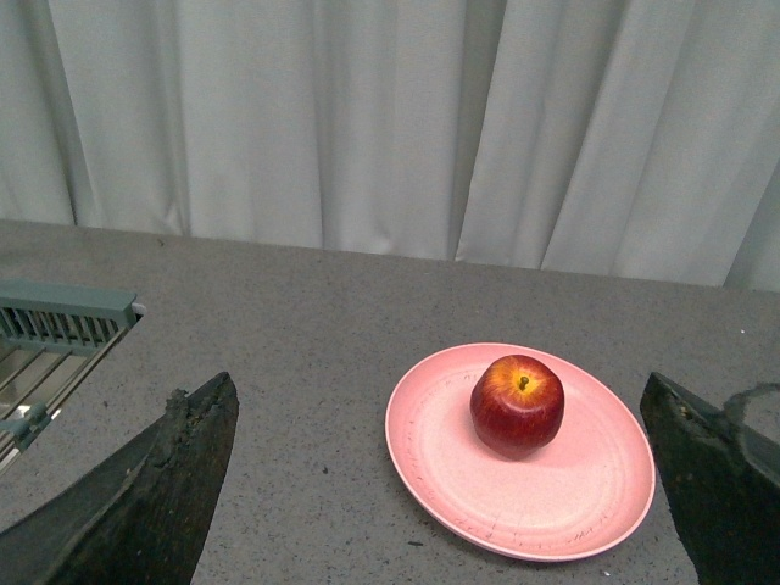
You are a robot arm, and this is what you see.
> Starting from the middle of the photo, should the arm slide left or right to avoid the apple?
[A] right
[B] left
[B]
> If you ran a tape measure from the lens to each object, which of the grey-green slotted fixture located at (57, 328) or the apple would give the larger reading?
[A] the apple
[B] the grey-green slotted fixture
[B]
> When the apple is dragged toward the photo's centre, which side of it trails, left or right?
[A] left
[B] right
[B]
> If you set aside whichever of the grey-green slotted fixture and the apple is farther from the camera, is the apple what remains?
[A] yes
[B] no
[A]
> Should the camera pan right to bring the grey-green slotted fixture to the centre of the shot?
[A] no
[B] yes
[A]
